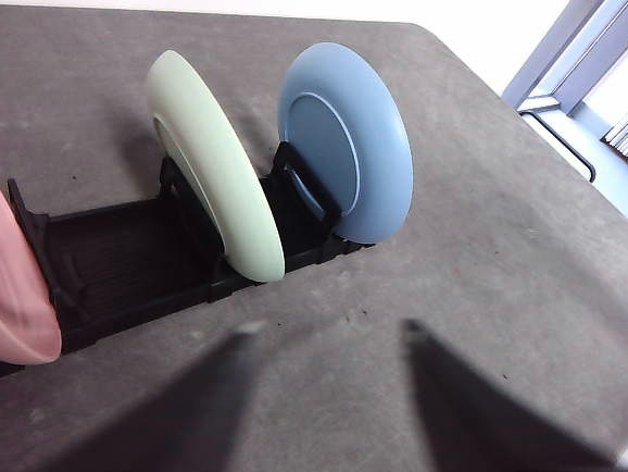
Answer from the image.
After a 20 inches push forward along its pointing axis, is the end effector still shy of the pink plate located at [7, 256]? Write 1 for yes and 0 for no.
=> 0
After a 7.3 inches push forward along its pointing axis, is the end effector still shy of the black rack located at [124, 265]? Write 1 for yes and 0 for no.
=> 1
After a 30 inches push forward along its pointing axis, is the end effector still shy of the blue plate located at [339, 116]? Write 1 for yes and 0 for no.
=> 0
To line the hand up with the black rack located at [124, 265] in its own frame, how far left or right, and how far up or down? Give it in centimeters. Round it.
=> 18 centimeters left, 12 centimeters down
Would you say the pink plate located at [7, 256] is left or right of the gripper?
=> Left
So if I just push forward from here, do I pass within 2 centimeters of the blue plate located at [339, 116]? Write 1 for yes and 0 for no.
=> 1
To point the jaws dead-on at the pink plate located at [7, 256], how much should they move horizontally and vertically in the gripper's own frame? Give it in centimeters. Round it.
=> 24 centimeters left, 8 centimeters down
